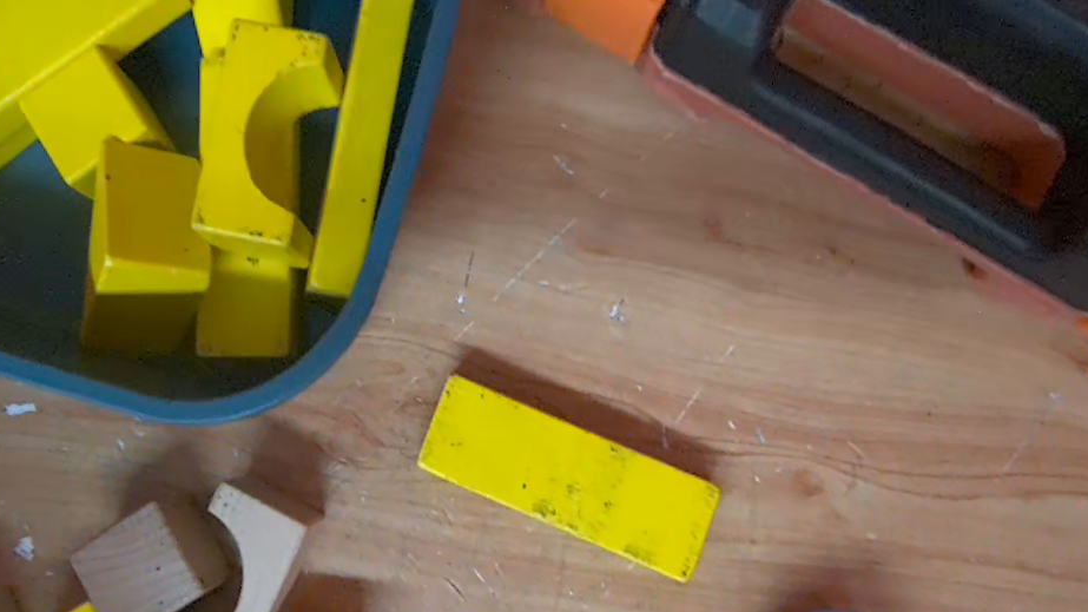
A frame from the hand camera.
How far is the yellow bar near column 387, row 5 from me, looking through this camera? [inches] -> 9.3 inches
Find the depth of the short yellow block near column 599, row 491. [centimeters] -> 24.4 centimeters
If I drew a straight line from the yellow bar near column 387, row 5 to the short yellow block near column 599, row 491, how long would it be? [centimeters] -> 15.1 centimeters
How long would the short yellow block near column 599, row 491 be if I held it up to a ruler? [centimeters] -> 9.0 centimeters
